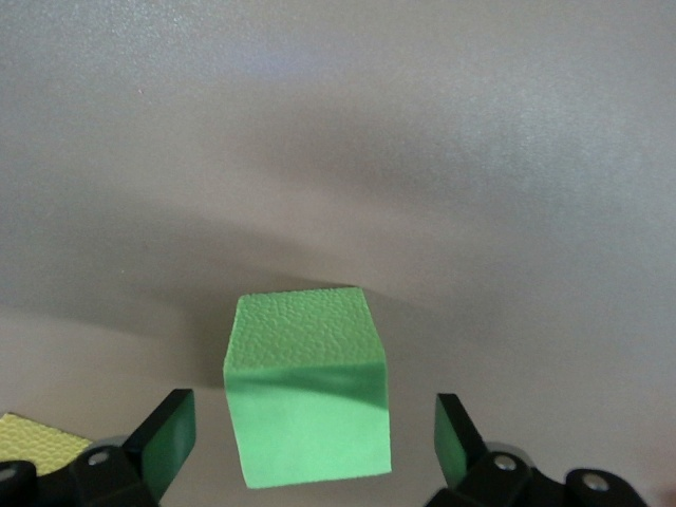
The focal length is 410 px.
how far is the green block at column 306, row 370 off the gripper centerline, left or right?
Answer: To be in line with the green block at column 306, row 370, the fingertips should slide 0.2 centimetres to the left.
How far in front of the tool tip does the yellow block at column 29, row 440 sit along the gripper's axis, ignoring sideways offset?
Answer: Along where the gripper points, the separation between its tips and the yellow block at column 29, row 440 is 3.8 centimetres.
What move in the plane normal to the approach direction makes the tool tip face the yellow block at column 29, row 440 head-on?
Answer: The gripper is lined up with the yellow block at column 29, row 440 once it moves 14.8 centimetres to the left and 3.4 centimetres down.
